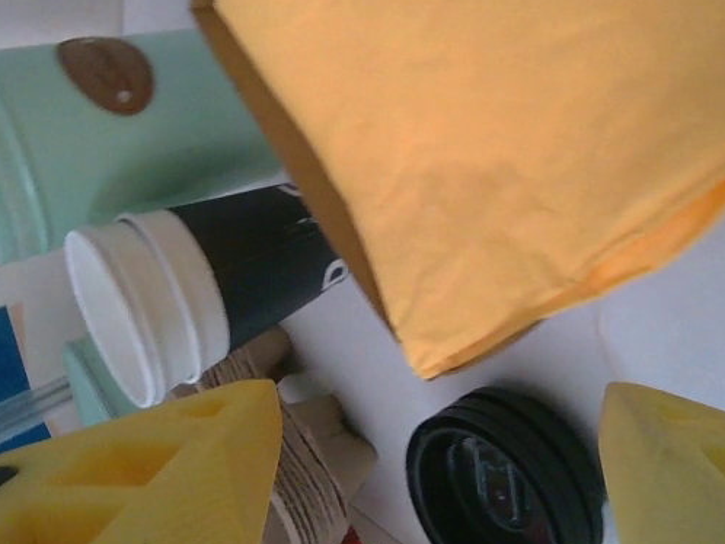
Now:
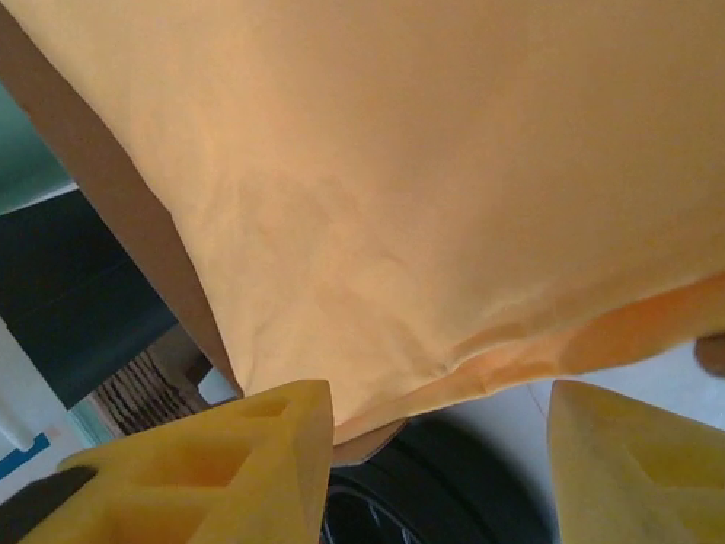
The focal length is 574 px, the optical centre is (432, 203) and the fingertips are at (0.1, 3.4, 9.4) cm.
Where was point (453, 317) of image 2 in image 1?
[586, 240]
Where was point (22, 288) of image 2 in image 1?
[225, 249]
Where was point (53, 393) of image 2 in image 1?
[229, 335]
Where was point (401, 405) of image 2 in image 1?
[536, 311]
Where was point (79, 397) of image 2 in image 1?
[248, 339]
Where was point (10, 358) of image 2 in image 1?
[214, 297]
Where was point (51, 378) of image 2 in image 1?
[233, 322]
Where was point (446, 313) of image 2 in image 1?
[580, 239]
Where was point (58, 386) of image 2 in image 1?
[238, 329]
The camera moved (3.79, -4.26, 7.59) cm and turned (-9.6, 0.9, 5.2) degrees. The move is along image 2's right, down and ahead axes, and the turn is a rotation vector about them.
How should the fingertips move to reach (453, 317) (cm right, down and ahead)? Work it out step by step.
Same point in image 1: (586, 240)
Lens distortion: small
Corrected for the turn = (586, 240) rotated by (9.6, -0.9, -5.2) degrees = (575, 130)
Disparity in y = 130 − 317 = -187 px
Pixels from centre = 130 − 203 = -73 px
Depth = (focal length × move down − pixels from centre × move ahead) ÷ disparity = (574 × (-4.26) − (-73) × 7.59) ÷ (-187) = (-2445.24 − (-554.07)) ÷ (-187) = -1891.17 ÷ (-187) = 10.1 cm
Right of the camera = (x − centre x) × depth ÷ focal length = (453 − 432) × 10.1 ÷ 574 = 0.4 cm
Down from the camera = (y − centre y) × depth ÷ focal length = (317 − 203) × 10.1 ÷ 574 = 2.0 cm
From the fingertips = (right, down, depth) − fingertips = (0.4, 2.0, 10.1) − (0.1, 3.4, 9.4) = (0.3, -1.4, 0.7) cm
Is that point where the fingertips would close? maybe
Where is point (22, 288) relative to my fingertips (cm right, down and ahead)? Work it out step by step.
Same point in image 1: (225, 249)
Lens distortion: small
Corrected for the turn = (225, 249) rotated by (9.6, -0.9, -5.2) degrees = (216, 172)
Disparity in x = 216 − 22 = 194 px
Pixels from centre = 216 − 432 = -216 px
Depth = (focal length × move right − pixels from centre × move ahead) ÷ disparity = (574 × 3.79 − (-216) × 7.59) ÷ 194 = (2175.46 − (-1639.44)) ÷ 194 = 3814.9 ÷ 194 = 19.7 cm
Right of the camera ≈ -14.3 cm
Down from the camera ≈ 3.0 cm
From the fingertips = (right, down, depth) − fingertips = (-14.3, 3.0, 19.7) − (0.1, 3.4, 9.4) = (-14.4, -0.4, 10.3) cm
Is that point where the fingertips would close? no
